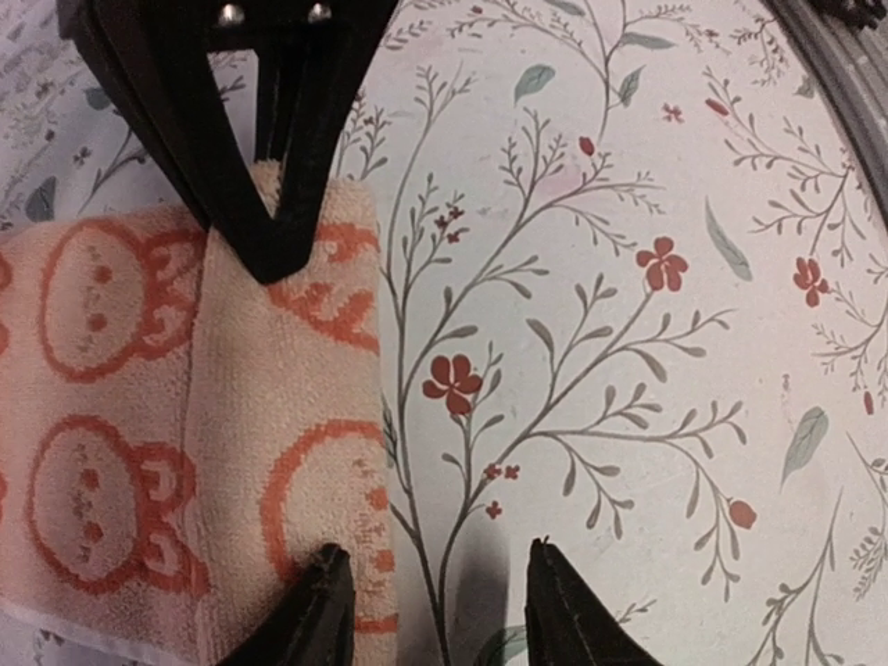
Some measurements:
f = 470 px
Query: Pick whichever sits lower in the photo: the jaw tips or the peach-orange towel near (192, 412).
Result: the jaw tips
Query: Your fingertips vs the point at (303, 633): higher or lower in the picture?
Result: higher
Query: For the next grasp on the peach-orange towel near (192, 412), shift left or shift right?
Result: left
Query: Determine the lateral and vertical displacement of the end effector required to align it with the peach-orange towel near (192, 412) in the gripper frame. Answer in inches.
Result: left by 2.3 inches and up by 1.0 inches
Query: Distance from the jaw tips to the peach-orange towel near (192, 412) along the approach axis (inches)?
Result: 0.8 inches
